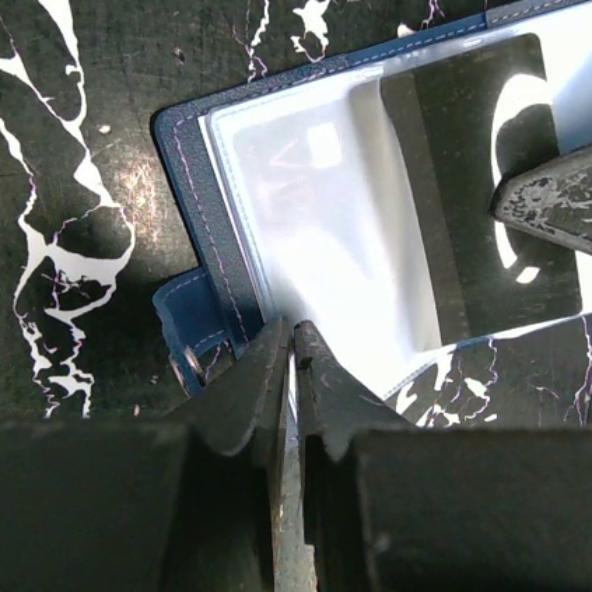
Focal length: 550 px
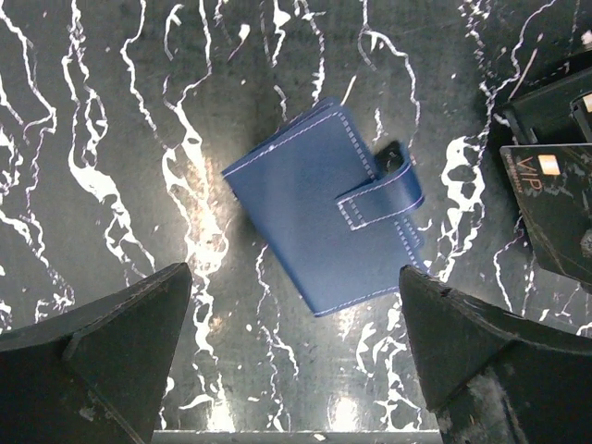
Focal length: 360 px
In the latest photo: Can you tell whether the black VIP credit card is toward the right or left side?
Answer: right
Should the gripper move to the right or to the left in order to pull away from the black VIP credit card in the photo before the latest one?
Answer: left
